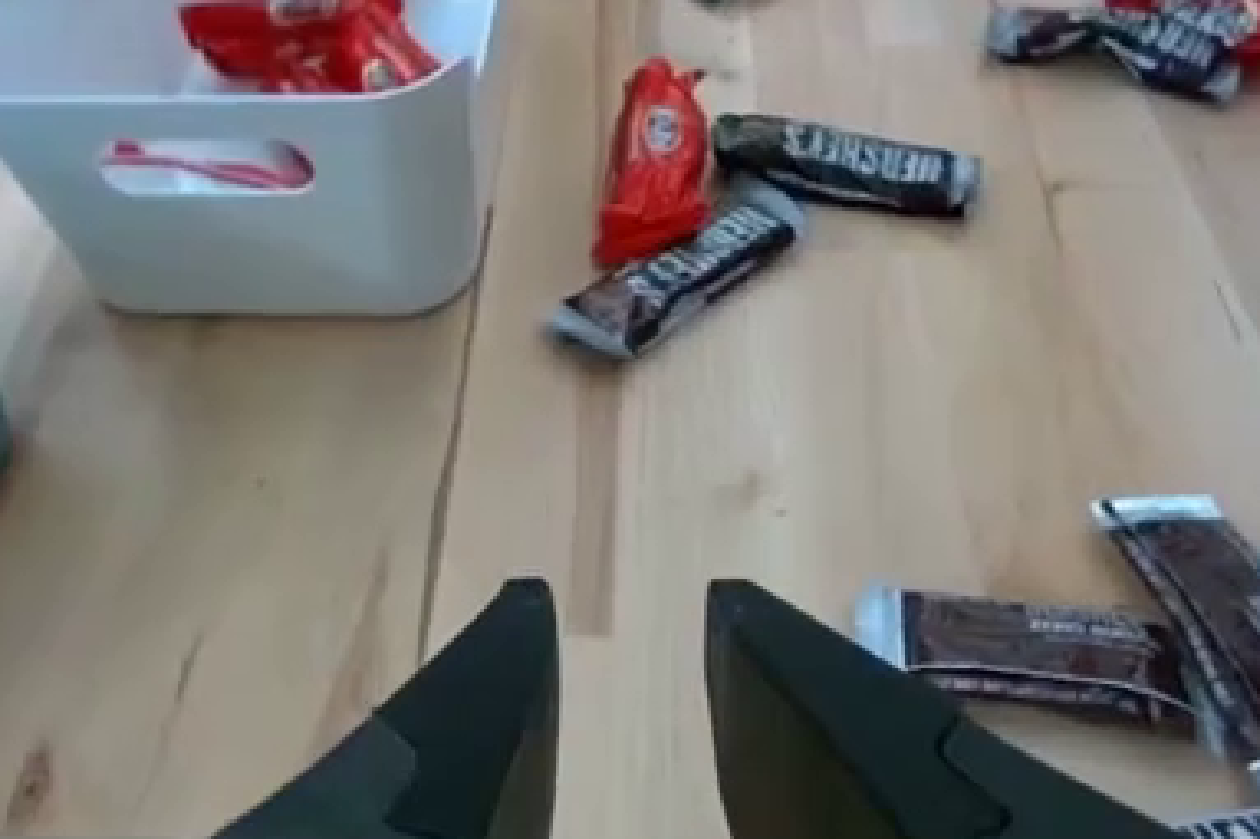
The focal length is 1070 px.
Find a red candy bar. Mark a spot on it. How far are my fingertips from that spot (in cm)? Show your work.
Where the fingertips would meet: at (634, 623), depth ≈ 11.0 cm
Red candy bar: at (653, 208), depth ≈ 31.5 cm
Ahead = object depth - fingertip depth = 31.5 - 11.0 = 20.5 cm
Right of the fingertips ≈ 2.5 cm
Down from the fingertips ≈ -8.6 cm
Distance = sqrt(ahead^2 + right^2 + down^2) = sqrt(20.5^2 + 2.5^2 + (-8.6)^2) = 22.4 cm
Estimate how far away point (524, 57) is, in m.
0.40
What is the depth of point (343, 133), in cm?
26.0
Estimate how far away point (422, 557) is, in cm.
26.6
